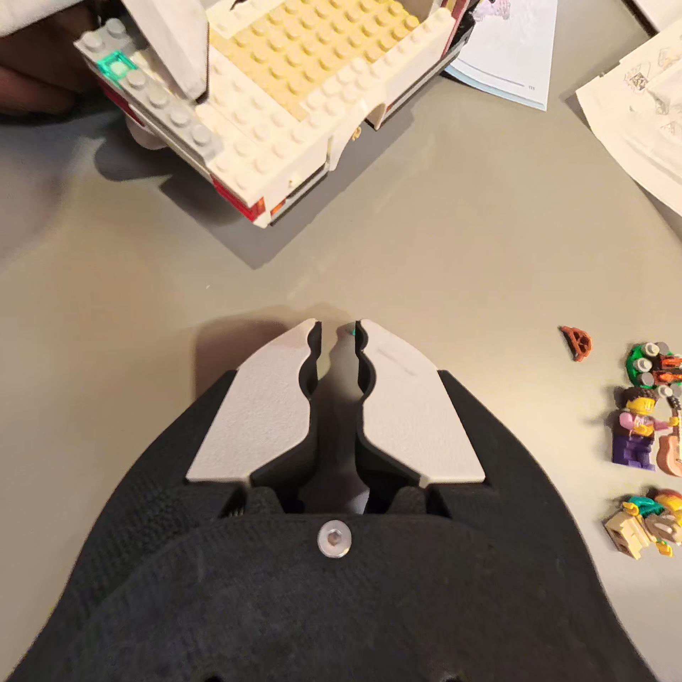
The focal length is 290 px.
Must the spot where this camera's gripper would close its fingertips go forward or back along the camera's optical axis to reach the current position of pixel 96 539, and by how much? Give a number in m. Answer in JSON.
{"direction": "back", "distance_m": 0.091}

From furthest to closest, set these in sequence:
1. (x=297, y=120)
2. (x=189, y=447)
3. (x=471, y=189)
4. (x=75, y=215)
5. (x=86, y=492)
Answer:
(x=471, y=189) > (x=75, y=215) > (x=86, y=492) > (x=297, y=120) > (x=189, y=447)

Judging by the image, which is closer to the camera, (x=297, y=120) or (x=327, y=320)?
(x=297, y=120)

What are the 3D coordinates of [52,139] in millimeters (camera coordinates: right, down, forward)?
(-154, -108, 152)

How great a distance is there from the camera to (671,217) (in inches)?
7.57

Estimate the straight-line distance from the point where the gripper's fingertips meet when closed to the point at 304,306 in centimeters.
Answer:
2.3

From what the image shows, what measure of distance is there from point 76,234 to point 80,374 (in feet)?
0.23

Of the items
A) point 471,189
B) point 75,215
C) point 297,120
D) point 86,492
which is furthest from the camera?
point 471,189

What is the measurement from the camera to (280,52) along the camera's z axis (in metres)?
0.10

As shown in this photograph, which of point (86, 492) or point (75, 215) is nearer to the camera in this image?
point (86, 492)

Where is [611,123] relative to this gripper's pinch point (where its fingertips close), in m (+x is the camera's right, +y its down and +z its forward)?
(0.186, -0.140, 0.051)

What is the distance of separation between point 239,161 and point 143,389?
11.2cm

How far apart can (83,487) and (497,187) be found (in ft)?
0.90

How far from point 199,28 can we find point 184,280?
0.321 feet

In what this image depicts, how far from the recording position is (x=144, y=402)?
0.14 metres

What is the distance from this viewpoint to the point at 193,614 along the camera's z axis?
0.137 feet

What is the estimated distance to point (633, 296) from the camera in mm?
178

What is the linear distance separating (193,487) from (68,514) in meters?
0.11

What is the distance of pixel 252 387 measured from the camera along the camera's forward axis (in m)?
0.09

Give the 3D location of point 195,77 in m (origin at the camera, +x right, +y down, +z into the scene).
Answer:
(-0.040, -0.073, 0.079)

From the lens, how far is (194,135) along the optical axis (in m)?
0.08

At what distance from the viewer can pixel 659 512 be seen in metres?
0.15

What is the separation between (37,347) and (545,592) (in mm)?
199

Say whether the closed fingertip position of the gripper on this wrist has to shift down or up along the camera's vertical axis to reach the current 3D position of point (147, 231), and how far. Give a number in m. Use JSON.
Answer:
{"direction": "up", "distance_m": 0.049}

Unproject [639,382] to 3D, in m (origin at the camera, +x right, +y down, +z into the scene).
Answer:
(0.170, 0.023, 0.164)

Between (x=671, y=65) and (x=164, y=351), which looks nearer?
(x=164, y=351)

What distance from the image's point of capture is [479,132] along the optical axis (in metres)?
0.19
